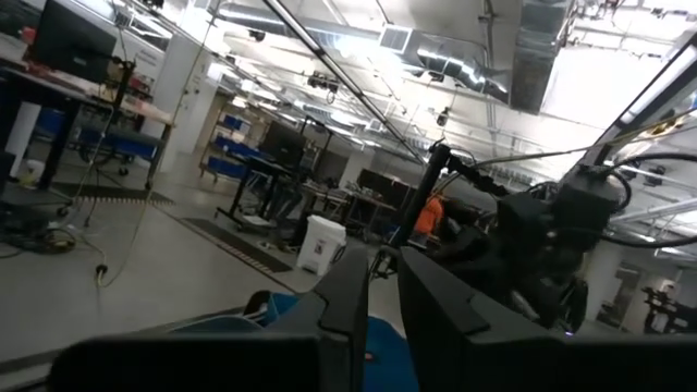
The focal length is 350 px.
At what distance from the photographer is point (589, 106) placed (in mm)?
3630

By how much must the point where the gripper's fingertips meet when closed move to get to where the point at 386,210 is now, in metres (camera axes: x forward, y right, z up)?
(5.546, 0.540, -0.163)

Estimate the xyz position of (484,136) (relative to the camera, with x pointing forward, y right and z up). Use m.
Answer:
(5.657, 2.129, 1.007)

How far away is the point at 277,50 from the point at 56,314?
15.985 ft

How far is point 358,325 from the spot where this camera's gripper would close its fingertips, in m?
0.045

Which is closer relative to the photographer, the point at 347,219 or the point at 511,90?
the point at 511,90

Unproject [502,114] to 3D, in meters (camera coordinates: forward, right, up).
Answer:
(4.789, 2.058, 1.151)

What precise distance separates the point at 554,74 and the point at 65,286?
425.1 cm

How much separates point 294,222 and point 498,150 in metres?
3.439

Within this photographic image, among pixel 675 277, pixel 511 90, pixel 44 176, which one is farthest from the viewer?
pixel 675 277

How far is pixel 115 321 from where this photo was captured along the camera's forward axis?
75.17 inches

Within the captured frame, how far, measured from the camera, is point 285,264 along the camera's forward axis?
13.262ft

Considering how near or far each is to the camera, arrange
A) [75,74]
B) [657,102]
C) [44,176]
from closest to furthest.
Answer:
1. [657,102]
2. [75,74]
3. [44,176]

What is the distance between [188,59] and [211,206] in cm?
223.0

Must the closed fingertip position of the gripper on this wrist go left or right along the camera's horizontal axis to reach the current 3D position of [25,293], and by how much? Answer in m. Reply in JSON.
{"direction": "left", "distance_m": 1.723}

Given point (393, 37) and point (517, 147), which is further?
point (517, 147)

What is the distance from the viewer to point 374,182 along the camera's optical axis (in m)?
5.839

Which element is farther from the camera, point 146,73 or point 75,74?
point 146,73

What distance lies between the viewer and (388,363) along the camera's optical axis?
0.655 meters

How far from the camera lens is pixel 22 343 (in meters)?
1.524

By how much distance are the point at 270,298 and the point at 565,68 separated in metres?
3.660

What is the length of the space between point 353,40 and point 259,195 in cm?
257.8

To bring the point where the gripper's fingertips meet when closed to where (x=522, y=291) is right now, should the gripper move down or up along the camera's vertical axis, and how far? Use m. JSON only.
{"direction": "down", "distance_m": 0.075}

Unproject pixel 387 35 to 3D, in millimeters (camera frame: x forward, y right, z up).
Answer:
(3735, 377, 1743)

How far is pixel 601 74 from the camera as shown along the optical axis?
3.097 meters

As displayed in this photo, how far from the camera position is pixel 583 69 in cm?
315.0

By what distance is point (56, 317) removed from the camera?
175.3 cm
